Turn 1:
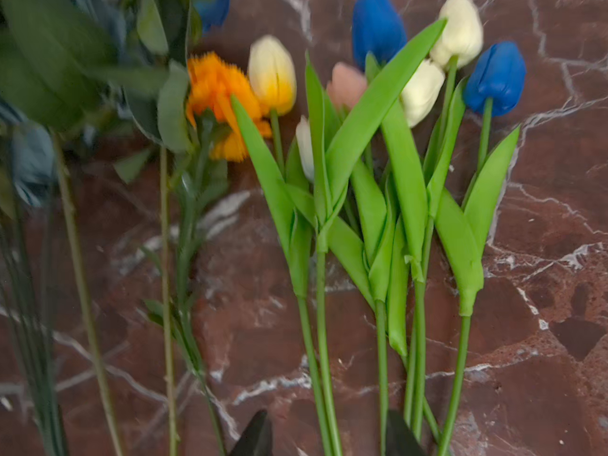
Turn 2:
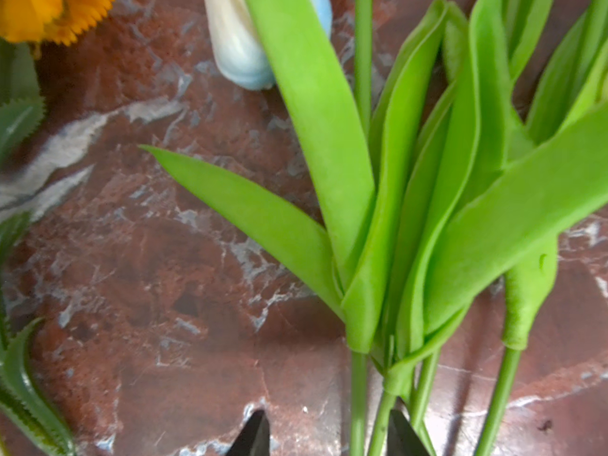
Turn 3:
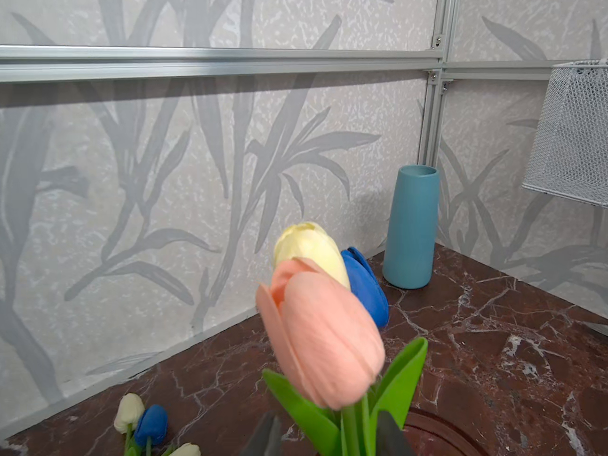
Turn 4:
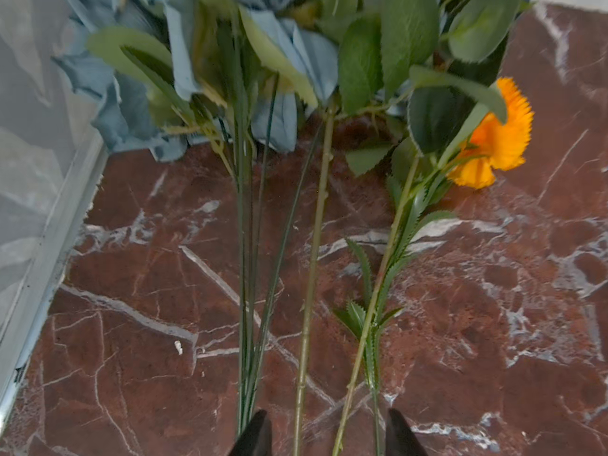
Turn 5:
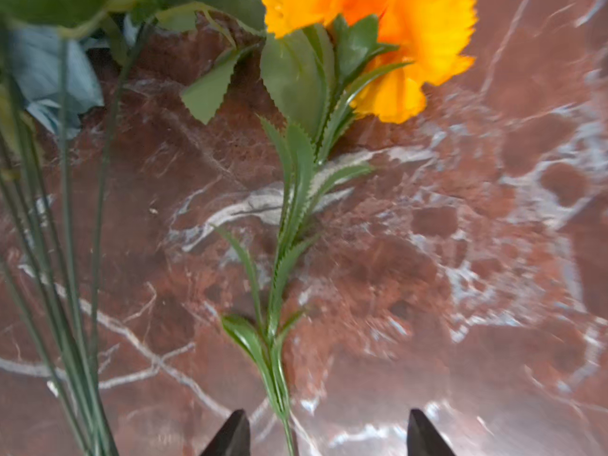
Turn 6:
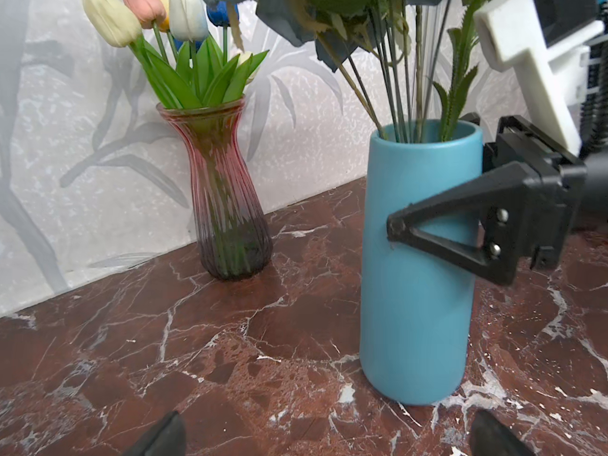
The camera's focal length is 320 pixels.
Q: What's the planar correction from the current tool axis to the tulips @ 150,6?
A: Move the gripper 17.4 centimetres to the left and 14.9 centimetres up.
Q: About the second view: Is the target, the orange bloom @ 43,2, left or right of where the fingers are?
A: For the orange bloom @ 43,2, it's left.
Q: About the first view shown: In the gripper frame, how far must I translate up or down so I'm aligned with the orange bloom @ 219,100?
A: You need 7.8 centimetres up.
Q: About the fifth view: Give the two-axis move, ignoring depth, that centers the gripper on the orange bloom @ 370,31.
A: Approximately 1.6 centimetres to the right and 10.1 centimetres up.
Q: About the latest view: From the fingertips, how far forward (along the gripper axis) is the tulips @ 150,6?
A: Roughly 33.0 centimetres.
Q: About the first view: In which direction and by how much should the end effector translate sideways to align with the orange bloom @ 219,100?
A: Just about 5.9 centimetres to the left.
